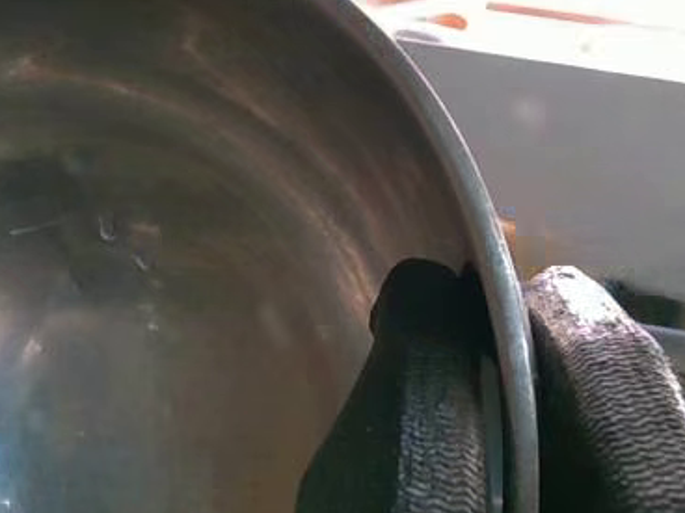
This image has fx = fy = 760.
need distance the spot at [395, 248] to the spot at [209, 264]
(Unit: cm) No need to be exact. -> approx. 4 centimetres
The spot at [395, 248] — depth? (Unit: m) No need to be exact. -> approx. 0.12 metres
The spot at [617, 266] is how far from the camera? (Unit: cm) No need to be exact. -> approx. 54 centimetres
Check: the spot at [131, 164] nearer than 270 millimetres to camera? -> yes
